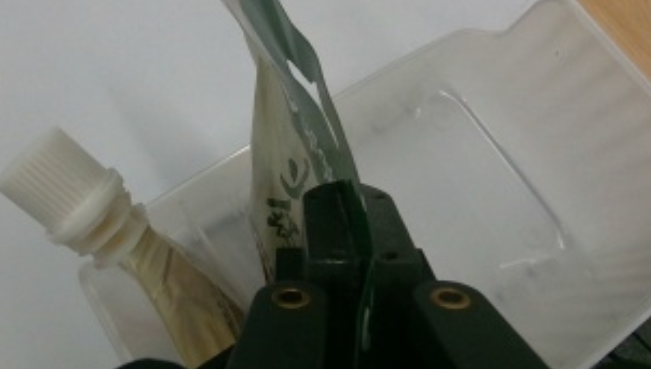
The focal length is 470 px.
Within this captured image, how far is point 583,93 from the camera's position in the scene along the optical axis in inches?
9.13

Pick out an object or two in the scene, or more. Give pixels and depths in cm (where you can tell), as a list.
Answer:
- spouted pouch (93, 221): 8.5 cm
- green pouch (294, 108)

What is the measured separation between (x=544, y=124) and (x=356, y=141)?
102 millimetres

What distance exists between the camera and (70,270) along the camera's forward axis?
9.30 inches

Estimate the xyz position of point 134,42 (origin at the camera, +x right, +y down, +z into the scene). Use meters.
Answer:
(-0.117, -0.087, 0.281)

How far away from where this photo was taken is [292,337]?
62 mm

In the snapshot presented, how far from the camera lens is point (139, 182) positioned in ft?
0.836

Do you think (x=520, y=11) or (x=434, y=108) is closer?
(x=434, y=108)

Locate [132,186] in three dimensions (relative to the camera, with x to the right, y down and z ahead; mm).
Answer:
(-107, 1, 254)

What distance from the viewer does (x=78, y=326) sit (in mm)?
228

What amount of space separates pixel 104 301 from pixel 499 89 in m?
0.242

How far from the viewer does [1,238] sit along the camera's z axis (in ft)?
0.774

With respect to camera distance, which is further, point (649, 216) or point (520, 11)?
point (520, 11)

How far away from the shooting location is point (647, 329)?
94.8cm

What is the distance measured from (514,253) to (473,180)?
47mm

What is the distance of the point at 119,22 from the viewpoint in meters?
0.284

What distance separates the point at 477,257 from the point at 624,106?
0.339 ft

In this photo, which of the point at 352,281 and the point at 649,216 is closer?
the point at 352,281
